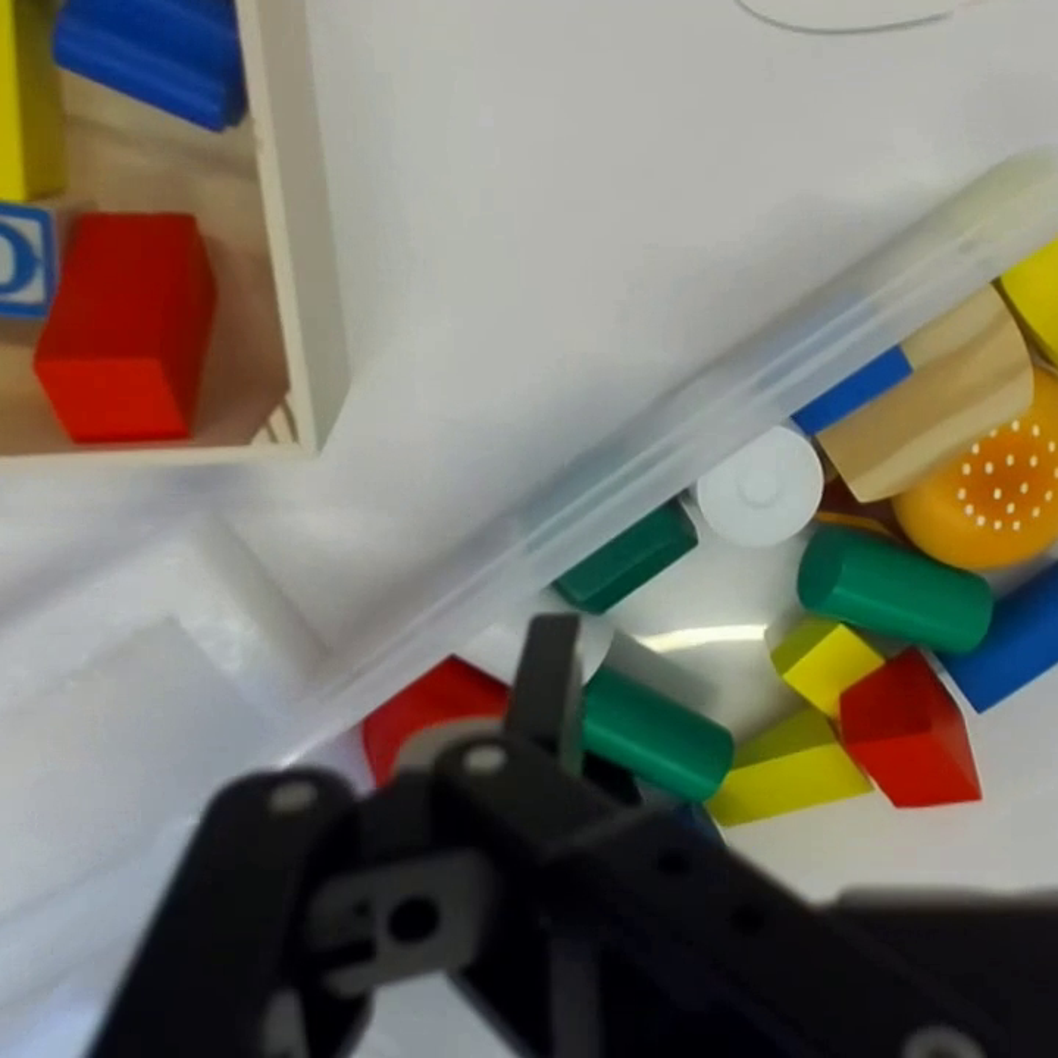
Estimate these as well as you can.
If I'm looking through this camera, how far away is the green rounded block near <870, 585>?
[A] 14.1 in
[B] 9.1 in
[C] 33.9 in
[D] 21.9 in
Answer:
A
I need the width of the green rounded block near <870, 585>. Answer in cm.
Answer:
2.9 cm
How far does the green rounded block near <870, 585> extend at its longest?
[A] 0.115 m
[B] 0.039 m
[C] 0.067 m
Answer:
C
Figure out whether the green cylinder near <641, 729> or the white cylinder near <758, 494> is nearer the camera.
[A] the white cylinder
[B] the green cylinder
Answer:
A
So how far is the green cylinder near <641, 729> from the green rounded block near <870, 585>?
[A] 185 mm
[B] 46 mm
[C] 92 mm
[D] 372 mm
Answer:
C
